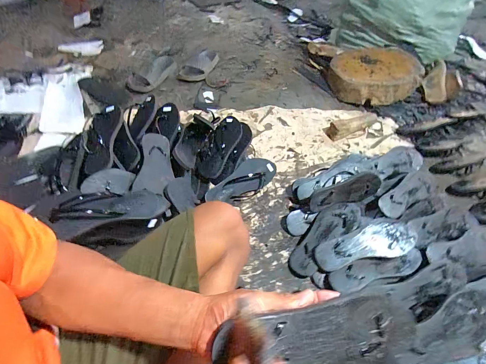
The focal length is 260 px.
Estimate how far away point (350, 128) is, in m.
0.991
